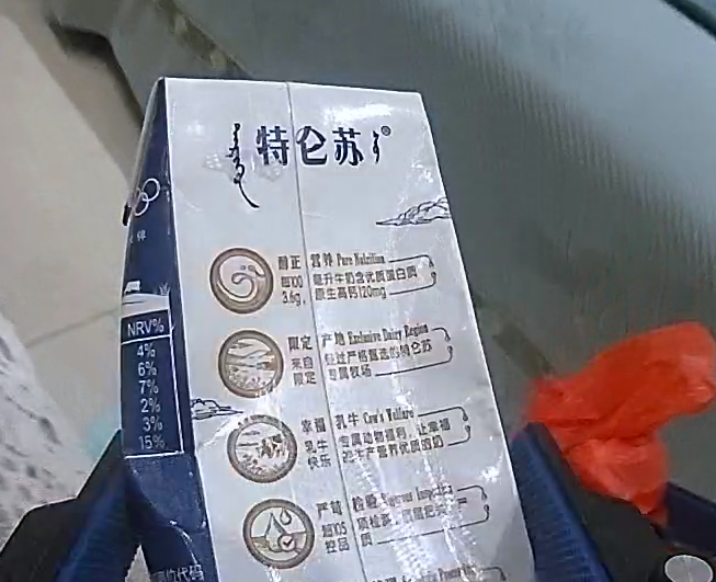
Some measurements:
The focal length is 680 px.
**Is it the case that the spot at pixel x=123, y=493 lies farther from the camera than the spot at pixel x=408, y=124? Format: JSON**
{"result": false}

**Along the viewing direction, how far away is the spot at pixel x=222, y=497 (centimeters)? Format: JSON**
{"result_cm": 9.5}

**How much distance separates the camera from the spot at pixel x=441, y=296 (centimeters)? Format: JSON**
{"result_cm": 11.9}

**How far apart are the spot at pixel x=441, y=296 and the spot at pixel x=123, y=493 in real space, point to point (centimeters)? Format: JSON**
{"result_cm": 6.4}

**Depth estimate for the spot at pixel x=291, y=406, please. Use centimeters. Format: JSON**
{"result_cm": 10.3}

